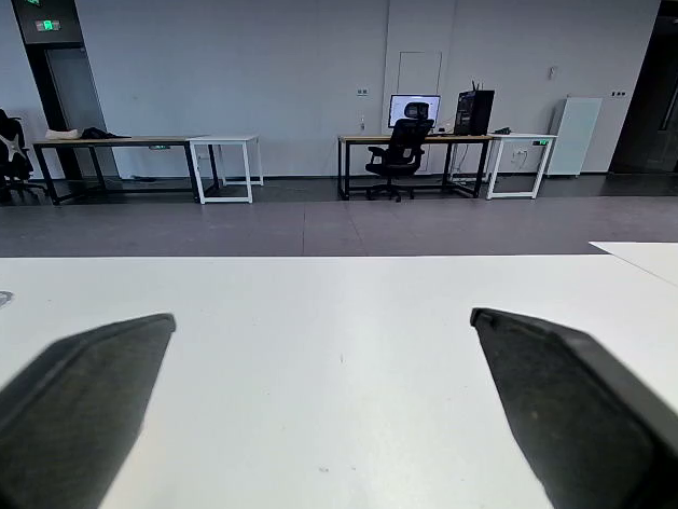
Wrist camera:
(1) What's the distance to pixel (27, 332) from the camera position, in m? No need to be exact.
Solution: 0.28 m
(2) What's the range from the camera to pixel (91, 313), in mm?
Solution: 300 mm
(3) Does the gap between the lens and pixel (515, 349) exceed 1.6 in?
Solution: yes
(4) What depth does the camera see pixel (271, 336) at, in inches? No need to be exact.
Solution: 10 in
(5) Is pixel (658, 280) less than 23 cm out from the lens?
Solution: no
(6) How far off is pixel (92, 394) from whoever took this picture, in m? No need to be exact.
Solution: 0.06 m
